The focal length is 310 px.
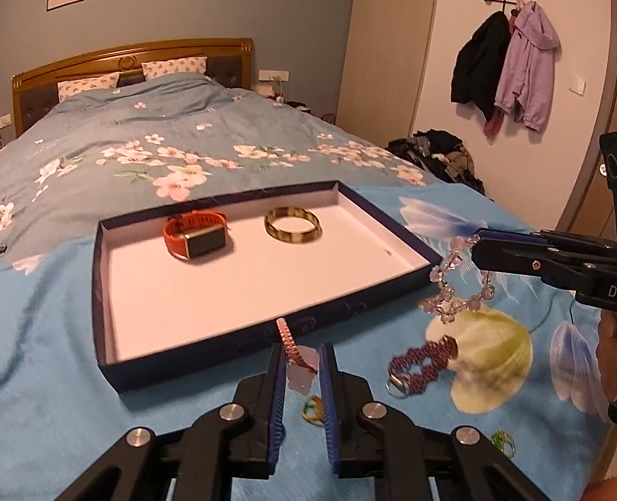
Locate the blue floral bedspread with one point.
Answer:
[23, 401]

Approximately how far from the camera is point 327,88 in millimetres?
2459

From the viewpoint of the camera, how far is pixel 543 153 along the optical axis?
117.9 cm

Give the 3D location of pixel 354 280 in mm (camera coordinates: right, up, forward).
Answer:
(42, -28, 283)

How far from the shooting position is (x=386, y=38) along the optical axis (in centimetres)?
187.3

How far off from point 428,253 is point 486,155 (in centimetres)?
161.6

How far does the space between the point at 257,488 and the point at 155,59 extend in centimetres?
228.3

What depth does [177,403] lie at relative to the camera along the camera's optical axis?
6.34 inches

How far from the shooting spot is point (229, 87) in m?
1.938

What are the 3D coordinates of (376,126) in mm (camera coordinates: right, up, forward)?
(537, 990, 2254)

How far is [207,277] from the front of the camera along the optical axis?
0.259 m

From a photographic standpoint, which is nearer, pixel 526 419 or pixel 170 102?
pixel 526 419

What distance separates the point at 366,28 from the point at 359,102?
2.215 ft

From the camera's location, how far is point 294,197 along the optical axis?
1.234ft

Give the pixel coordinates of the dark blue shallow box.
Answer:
(105, 277)

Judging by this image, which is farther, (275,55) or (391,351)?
(275,55)

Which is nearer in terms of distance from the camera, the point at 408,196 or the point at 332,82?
the point at 408,196

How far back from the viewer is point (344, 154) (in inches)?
35.71

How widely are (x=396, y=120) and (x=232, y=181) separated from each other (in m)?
1.874
